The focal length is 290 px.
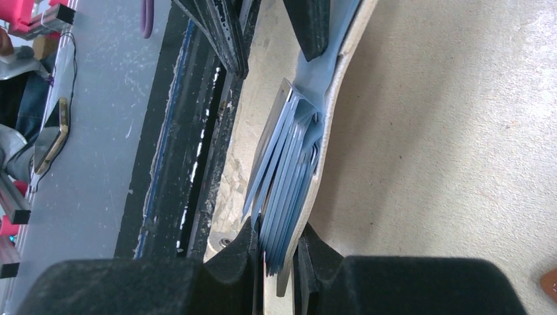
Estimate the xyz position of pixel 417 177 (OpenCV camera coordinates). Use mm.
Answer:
(73, 11, 148)

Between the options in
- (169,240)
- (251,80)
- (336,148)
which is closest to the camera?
(336,148)

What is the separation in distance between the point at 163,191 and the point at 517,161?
0.920 ft

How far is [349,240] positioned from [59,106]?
1.876 ft

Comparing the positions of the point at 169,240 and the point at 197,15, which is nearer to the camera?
the point at 197,15

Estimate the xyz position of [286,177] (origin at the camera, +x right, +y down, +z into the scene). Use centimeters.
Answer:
(0.3, 0.7, 10.7)

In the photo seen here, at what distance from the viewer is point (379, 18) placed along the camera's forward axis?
0.571ft

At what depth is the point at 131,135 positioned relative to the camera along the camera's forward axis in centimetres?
34.7

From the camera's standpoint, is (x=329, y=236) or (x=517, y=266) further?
(x=329, y=236)

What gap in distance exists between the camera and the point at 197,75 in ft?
0.933

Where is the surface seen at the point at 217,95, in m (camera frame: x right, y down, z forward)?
(-0.057, -0.058, 0.267)

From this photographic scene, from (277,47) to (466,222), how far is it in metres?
0.175

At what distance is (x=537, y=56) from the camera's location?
0.124 meters

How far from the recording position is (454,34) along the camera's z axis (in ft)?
0.478

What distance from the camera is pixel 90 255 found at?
37.4 centimetres

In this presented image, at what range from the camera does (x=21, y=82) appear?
2.728 ft

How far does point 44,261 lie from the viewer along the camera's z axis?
19.21 inches

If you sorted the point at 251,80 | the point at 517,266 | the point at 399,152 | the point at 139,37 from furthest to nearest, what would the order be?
the point at 139,37 > the point at 251,80 > the point at 399,152 > the point at 517,266

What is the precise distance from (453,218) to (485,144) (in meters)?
0.038

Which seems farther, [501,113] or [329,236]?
[329,236]

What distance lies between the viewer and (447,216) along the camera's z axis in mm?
137

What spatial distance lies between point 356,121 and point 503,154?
75 mm

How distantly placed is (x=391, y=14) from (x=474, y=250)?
0.447ft
